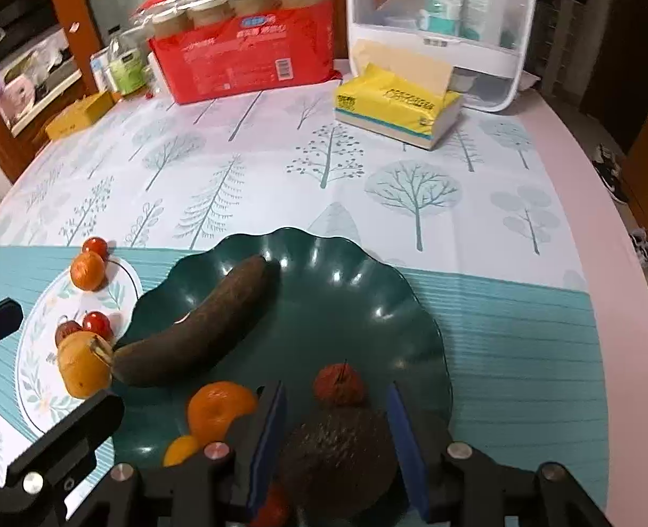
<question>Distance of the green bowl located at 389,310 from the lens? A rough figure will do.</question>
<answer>about 0.22 m</answer>
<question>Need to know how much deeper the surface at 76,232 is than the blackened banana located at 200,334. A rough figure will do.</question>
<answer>about 0.14 m</answer>
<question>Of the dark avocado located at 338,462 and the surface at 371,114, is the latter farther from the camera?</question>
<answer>yes</answer>
